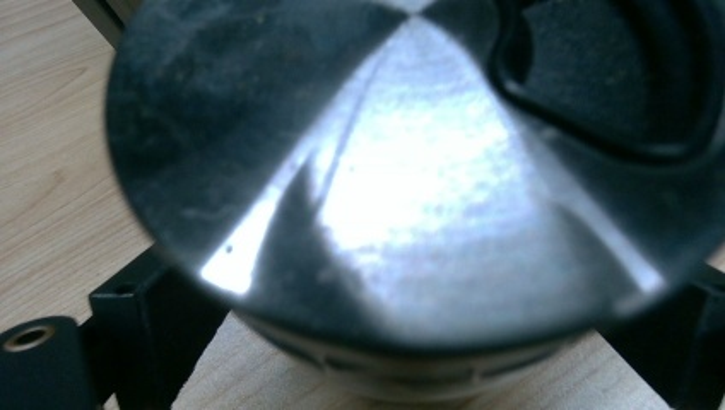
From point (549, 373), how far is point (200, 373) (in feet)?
0.414

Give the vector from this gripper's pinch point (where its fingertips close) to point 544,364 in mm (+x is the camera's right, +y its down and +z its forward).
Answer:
(55, 49, 17)

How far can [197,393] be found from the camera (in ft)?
0.441

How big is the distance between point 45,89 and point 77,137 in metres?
0.048

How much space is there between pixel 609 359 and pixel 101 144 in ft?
0.808

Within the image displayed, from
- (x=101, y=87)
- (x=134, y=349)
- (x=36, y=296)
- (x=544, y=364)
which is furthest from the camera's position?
(x=101, y=87)

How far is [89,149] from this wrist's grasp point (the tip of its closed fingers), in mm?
172

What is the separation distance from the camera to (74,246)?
165mm

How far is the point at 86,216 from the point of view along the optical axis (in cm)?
17.1

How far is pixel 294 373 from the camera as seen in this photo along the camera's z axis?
136 millimetres

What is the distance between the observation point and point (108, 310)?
0.063 m

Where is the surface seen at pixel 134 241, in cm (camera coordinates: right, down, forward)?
(-10.1, 1.6, 16.4)

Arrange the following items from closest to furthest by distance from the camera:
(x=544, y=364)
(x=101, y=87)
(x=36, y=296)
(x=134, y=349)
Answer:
(x=134, y=349), (x=544, y=364), (x=36, y=296), (x=101, y=87)

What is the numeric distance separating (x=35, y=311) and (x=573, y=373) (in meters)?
0.211

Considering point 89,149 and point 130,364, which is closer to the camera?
point 130,364

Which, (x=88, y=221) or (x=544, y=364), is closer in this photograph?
(x=544, y=364)

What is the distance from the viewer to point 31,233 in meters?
0.169

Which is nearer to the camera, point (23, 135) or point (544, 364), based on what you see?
point (544, 364)

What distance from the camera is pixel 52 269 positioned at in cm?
16.1

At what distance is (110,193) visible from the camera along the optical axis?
0.577ft

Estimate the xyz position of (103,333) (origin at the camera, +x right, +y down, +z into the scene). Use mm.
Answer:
(-45, 22, 64)

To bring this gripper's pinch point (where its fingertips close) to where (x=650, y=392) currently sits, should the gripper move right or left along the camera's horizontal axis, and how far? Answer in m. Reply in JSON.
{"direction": "right", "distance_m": 0.087}

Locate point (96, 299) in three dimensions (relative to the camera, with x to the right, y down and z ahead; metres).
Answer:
(-0.045, 0.016, 0.062)

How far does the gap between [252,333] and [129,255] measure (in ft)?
0.223

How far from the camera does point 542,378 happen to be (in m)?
0.128

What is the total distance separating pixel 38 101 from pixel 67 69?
0.026 metres

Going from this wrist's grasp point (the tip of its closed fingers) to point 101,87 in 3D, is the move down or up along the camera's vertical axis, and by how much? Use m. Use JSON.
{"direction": "up", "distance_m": 0.074}
